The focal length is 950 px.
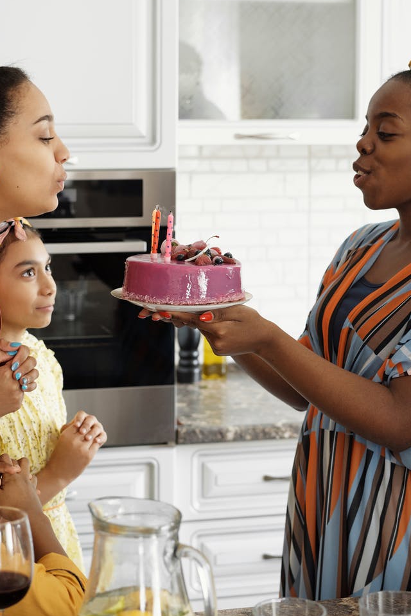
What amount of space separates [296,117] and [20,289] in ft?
3.88

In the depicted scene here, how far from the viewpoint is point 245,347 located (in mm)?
1580

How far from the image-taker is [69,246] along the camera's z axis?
254cm

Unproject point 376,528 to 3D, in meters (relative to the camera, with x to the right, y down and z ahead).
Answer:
(0.28, 0.37, 1.61)

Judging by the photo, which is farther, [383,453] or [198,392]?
[198,392]

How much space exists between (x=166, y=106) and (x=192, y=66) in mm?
257

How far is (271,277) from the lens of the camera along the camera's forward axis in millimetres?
3382

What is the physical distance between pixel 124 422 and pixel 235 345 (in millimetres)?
1154

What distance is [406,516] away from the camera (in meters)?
1.57

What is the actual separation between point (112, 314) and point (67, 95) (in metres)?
0.61

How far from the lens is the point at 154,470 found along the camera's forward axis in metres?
2.70

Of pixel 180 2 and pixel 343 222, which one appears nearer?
pixel 180 2

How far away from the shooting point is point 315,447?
1.74 metres

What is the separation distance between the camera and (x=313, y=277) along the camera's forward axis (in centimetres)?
342

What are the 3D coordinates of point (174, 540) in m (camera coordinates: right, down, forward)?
(-0.03, 0.21, 0.88)

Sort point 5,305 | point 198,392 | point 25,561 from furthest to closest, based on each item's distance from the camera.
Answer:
point 198,392, point 5,305, point 25,561

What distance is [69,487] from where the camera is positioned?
2.61 m

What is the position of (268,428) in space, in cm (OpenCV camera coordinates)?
(18, 34, 273)

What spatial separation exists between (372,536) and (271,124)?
5.01 ft

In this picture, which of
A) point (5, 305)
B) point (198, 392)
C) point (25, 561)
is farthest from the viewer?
point (198, 392)

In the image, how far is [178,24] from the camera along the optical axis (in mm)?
2714

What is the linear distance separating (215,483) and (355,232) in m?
1.09

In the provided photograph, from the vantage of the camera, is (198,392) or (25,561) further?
(198,392)
